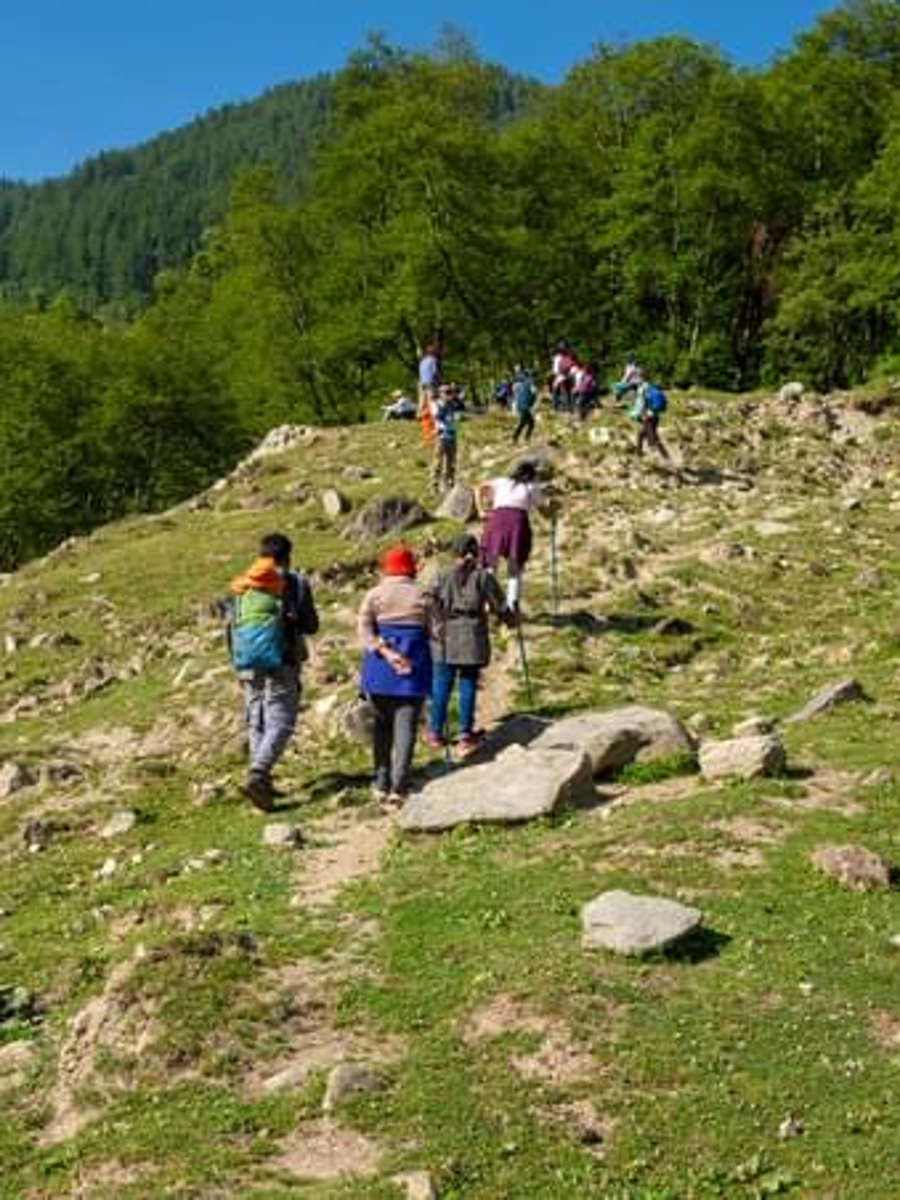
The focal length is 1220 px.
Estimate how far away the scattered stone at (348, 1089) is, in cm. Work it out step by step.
Endpoints: (321, 1104), (382, 1075)
True size ≈ 39.9 cm
Size in pixels = √((382 − 321)² + (1104 − 1075)²) = 68 px
Depth = focal length × true size ÷ size in pixels = 1220 × 39.9 ÷ 68 = 715.9 cm
